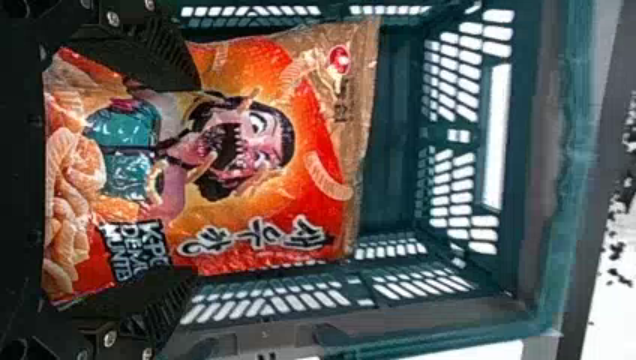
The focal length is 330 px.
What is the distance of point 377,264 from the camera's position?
0.24 m

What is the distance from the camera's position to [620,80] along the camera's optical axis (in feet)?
3.79

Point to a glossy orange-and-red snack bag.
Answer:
(248, 248)

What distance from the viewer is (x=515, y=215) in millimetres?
178

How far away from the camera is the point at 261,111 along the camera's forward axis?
8.53 inches

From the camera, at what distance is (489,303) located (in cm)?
18.3

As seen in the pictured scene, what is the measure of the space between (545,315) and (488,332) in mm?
32

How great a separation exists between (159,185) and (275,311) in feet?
0.36

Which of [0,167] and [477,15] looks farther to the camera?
[477,15]

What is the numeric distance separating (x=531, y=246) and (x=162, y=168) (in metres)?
0.22

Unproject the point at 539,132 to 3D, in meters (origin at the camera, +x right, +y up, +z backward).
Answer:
(0.107, 0.022, -0.157)

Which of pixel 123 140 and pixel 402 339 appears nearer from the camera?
pixel 402 339

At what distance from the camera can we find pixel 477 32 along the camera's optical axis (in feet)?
0.67

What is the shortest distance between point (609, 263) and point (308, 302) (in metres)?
1.64

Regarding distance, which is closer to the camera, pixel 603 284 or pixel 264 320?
pixel 264 320

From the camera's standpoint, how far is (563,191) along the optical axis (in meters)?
0.15

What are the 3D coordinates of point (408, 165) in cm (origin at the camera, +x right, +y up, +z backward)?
(8.4, 1.2, -30.2)

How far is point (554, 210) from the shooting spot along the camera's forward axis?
155mm
